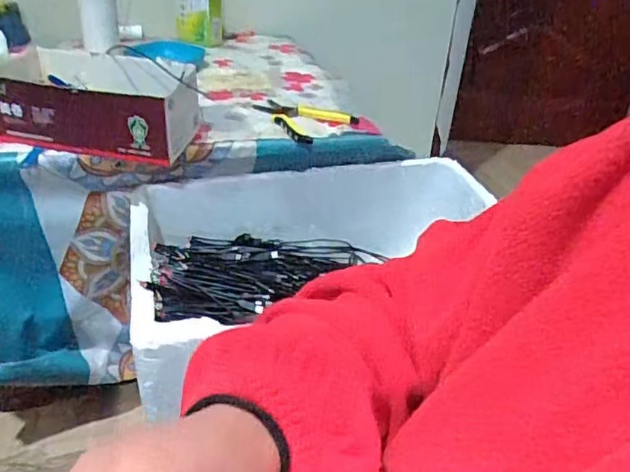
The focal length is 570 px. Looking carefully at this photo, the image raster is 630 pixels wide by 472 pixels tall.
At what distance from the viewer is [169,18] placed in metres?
1.156

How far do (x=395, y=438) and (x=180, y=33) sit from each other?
3.620ft

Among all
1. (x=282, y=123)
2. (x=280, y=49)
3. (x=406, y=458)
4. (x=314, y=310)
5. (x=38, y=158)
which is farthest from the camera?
(x=280, y=49)

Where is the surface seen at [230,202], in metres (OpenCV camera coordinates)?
(-0.131, -0.052, 0.879)

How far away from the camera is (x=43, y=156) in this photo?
72.6cm

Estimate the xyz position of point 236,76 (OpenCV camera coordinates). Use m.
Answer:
(-0.141, -0.288, 1.018)

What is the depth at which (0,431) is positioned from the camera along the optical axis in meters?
0.980

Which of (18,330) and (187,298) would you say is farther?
(18,330)

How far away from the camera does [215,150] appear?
79.4 centimetres

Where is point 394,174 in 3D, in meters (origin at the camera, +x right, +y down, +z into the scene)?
(0.125, -0.097, 0.908)

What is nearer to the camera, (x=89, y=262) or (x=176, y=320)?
(x=176, y=320)

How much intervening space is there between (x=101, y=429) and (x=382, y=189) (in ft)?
2.155

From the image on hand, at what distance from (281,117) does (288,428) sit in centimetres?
66.1

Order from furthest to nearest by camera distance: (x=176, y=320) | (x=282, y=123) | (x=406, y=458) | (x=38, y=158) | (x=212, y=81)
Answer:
(x=212, y=81) → (x=282, y=123) → (x=38, y=158) → (x=176, y=320) → (x=406, y=458)

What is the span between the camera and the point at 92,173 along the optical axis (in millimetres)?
768

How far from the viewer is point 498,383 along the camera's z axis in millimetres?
240

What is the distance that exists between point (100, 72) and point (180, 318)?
1.276 feet

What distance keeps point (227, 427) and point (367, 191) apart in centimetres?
71.0

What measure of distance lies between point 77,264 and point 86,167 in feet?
0.603

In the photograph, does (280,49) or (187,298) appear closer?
(187,298)

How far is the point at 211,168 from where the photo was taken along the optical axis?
819 millimetres

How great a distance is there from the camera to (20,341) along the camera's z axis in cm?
88.6

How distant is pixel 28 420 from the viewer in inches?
40.13
